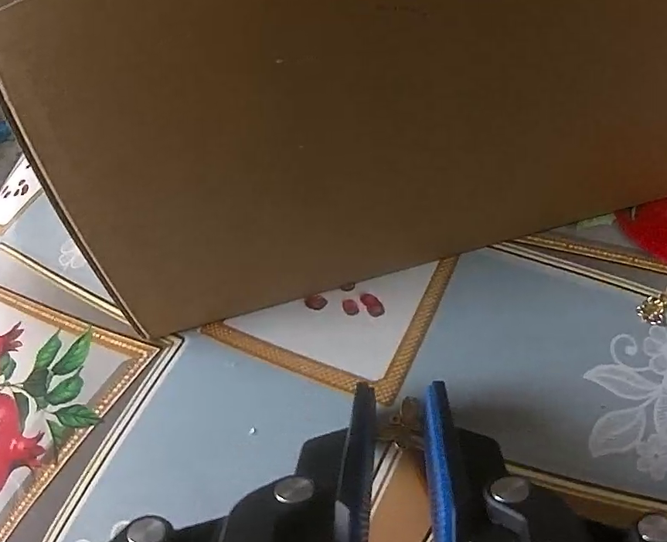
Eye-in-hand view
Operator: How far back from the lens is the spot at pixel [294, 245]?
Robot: Around 14 centimeters.
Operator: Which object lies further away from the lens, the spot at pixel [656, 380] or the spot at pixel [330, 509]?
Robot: The spot at pixel [656, 380].
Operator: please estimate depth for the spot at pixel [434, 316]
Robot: Around 15 centimeters.
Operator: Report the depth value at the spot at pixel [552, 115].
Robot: Around 12 centimeters.
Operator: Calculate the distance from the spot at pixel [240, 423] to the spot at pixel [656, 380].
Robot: Around 13 centimeters.
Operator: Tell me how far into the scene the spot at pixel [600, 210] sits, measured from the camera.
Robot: Around 16 centimeters.
